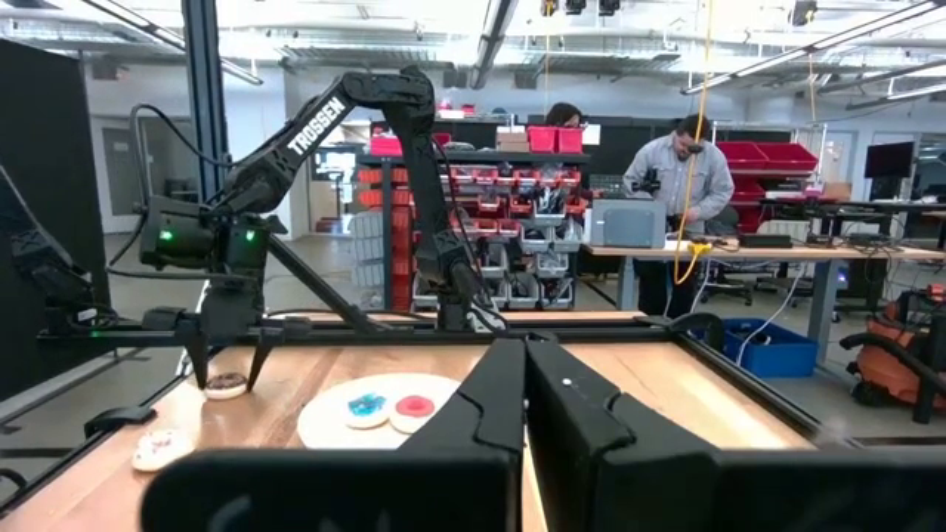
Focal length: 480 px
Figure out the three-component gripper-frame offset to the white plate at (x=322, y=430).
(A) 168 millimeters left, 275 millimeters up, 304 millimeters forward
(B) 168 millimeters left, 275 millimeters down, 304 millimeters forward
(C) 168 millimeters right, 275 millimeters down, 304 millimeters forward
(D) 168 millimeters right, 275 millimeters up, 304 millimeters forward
B
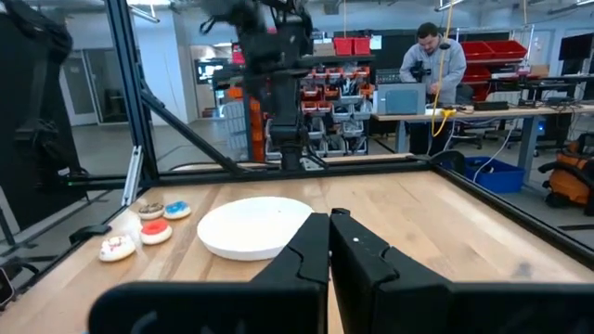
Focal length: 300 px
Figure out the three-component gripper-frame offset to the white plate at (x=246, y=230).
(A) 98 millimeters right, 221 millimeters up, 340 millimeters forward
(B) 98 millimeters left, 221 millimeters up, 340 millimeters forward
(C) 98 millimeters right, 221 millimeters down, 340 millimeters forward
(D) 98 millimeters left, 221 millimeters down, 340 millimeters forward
D
